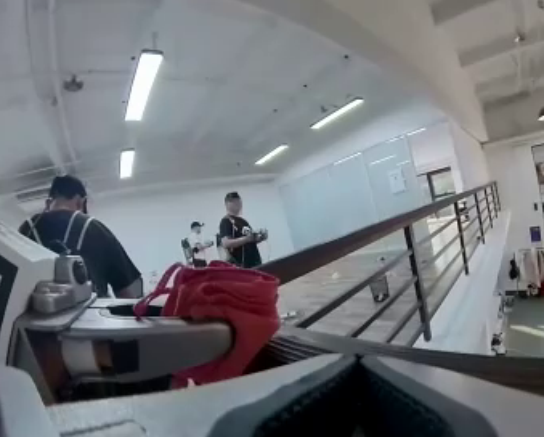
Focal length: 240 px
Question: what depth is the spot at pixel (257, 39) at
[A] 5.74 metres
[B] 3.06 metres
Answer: B

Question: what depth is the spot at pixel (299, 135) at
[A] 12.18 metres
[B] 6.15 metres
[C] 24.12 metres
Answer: B

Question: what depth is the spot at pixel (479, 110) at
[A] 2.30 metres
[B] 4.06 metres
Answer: B

